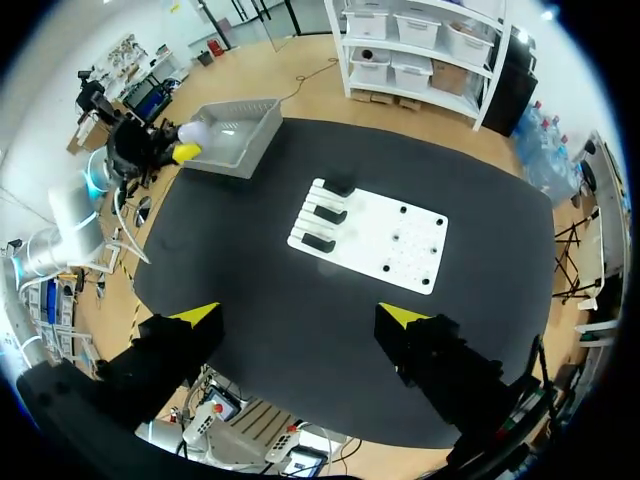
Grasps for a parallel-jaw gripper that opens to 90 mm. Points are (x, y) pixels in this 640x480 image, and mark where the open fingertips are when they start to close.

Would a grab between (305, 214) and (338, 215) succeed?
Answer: No

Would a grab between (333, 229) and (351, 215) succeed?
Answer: Yes

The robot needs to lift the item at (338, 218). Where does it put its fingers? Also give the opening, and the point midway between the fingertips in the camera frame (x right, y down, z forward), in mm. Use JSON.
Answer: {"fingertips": [[327, 227], [335, 208]], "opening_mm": 41, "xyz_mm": [47, -30, 408]}

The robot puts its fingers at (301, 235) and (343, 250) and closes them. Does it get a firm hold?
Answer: Yes

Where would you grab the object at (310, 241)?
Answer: [[316, 255], [324, 236]]

